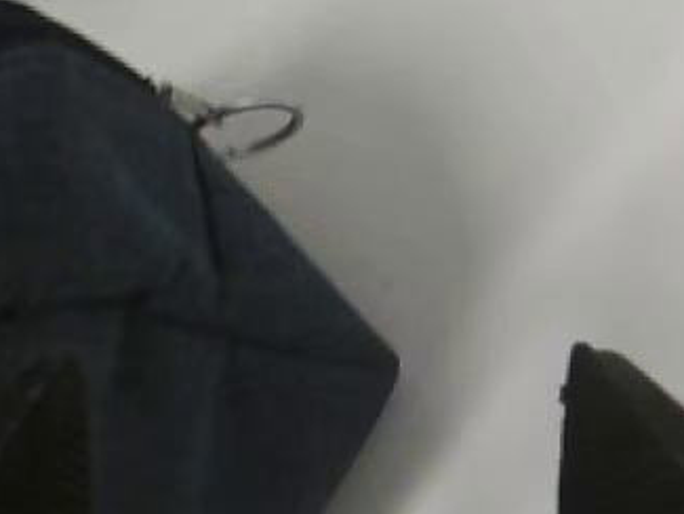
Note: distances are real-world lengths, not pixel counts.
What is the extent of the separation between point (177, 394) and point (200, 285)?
0.068 ft

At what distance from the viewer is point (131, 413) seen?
18.0 centimetres

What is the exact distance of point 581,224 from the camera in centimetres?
27.6

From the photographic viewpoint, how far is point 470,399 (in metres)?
0.274

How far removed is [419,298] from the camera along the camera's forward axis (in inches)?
11.23

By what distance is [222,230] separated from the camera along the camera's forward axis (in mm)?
208

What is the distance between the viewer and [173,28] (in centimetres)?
33.6

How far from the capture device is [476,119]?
0.293m

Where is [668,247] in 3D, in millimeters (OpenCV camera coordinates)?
(84, -3, 267)

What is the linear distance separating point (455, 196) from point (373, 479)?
0.080 m

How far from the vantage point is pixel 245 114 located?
318mm

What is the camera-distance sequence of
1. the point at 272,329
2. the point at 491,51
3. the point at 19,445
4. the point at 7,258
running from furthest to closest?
the point at 491,51
the point at 272,329
the point at 7,258
the point at 19,445

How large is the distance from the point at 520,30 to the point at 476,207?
54 millimetres

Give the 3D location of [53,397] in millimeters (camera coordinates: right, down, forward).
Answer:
(-29, 14, 105)

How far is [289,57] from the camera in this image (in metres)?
0.318

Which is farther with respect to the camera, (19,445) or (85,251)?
(85,251)

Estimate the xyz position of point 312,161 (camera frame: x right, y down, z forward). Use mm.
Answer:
(-9, -29, 307)

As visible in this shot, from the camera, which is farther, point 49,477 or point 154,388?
point 154,388

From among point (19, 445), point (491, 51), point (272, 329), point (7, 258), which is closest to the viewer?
point (19, 445)

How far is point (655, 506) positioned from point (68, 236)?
9.7cm

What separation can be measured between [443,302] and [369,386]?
0.034m
